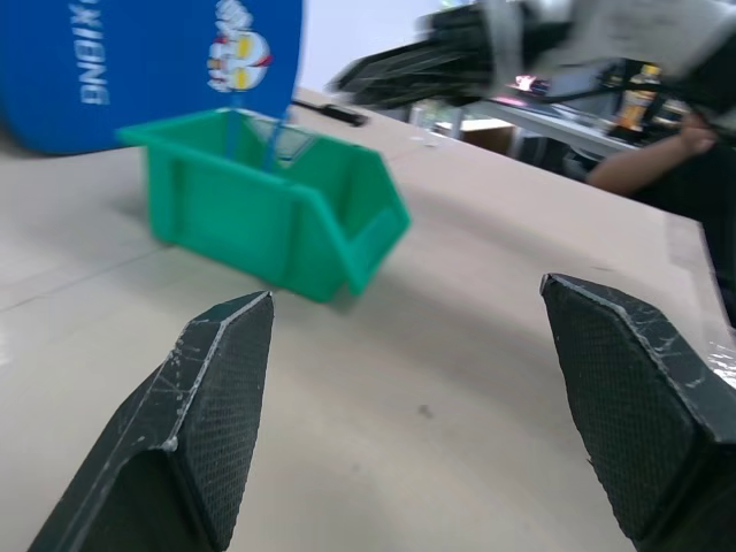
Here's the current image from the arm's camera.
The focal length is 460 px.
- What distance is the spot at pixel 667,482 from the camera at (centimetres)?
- Approx. 6.1 centimetres.
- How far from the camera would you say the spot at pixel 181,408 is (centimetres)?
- Approx. 6.0 centimetres.
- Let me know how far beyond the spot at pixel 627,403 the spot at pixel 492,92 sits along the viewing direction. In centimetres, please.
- Approx. 24.4 centimetres.
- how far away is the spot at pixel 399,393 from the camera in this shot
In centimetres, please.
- Approx. 23.6 centimetres.
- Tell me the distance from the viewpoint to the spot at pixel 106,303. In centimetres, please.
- Approx. 26.2 centimetres.
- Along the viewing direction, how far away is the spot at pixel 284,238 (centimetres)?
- Approx. 28.8 centimetres.
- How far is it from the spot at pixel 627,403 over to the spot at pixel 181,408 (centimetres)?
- Approx. 6.5 centimetres.
